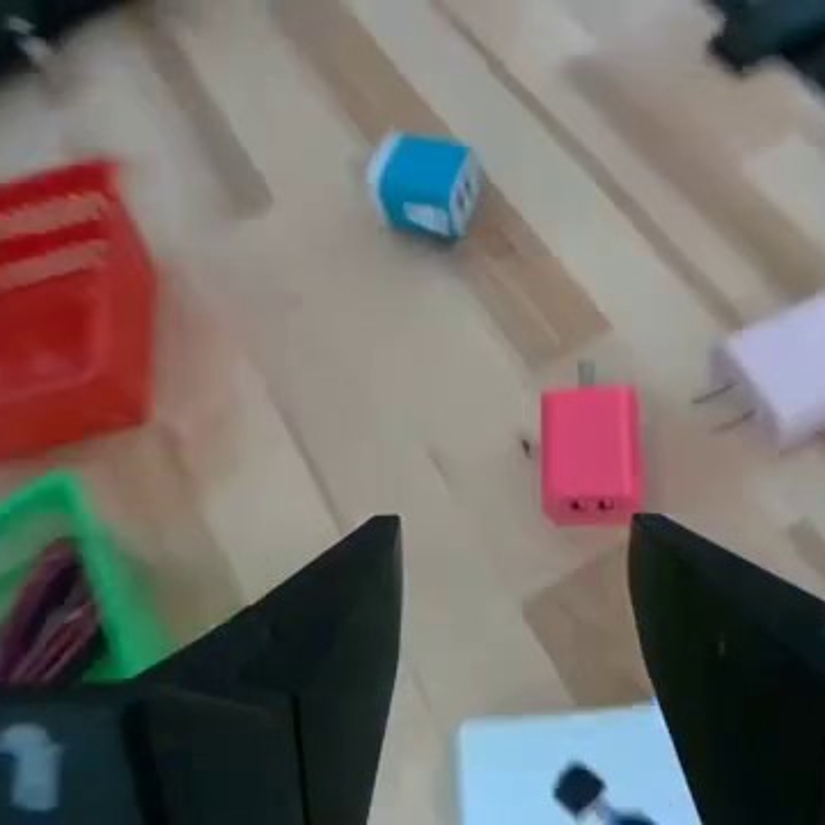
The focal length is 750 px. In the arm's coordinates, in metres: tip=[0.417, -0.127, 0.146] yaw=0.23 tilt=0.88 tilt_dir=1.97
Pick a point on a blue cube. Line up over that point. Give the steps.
Blue cube: pixel (427, 184)
Where the gripper would land: (581, 707)
Error right in the picture ~ -0.045 m
Error up in the picture ~ 0.202 m
Picture right, in the arm's axes = (cos(yaw), sin(yaw)) = (cos(0.23), sin(0.23)) = (0.974, 0.228)
Picture up, in the arm's axes = (-sin(yaw), cos(yaw)) = (-0.228, 0.974)
Move = error right * picture right + error up * picture up = -0.045 * (0.974, 0.228) + 0.202 * (-0.228, 0.974) = (-0.090, 0.186) m
Target = tip + move = (0.417, -0.127) + (-0.090, 0.186) = (0.327, 0.059) m
Length of the move = sqrt((-0.090)**2 + 0.186**2) = 0.207 m
Lined up to begin with (within 0.02 m)? 0.207 >= 0.02, so no
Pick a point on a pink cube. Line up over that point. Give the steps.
Pink cube: pixel (590, 413)
Where the gripper would land: (581, 707)
Error right in the picture ~ 0.011 m
Error up in the picture ~ 0.087 m
Picture right, in the arm's axes = (cos(yaw), sin(yaw)) = (cos(0.23), sin(0.23)) = (0.974, 0.228)
Picture up, in the arm's axes = (-sin(yaw), cos(yaw)) = (-0.228, 0.974)
Move = error right * picture right + error up * picture up = 0.011 * (0.974, 0.228) + 0.087 * (-0.228, 0.974) = (-0.009, 0.087) m
Target = tip + move = (0.417, -0.127) + (-0.009, 0.087) = (0.408, -0.040) m
Length of the move = sqrt((-0.009)**2 + 0.087**2) = 0.087 m
Lined up to begin with (within 0.02 m)? 0.087 >= 0.02, so no
